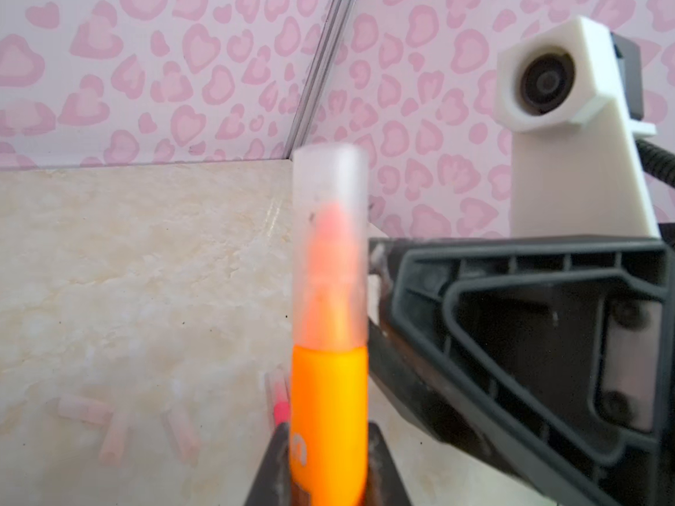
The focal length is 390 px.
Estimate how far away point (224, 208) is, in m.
0.640
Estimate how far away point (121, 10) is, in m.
0.554
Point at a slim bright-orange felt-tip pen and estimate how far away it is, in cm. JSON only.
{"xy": [322, 175], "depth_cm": 7.3}
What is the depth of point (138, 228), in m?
0.518
